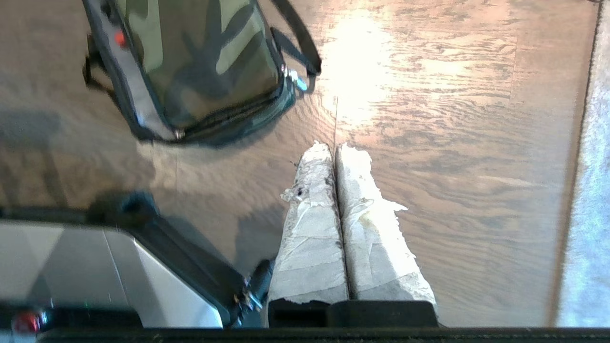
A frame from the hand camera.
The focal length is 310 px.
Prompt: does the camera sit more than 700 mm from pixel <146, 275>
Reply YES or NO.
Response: NO

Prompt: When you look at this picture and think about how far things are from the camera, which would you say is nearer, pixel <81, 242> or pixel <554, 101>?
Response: Pixel <81, 242>

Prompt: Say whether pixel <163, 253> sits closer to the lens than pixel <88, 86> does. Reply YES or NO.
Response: YES

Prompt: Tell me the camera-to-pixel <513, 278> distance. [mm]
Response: About 606 mm

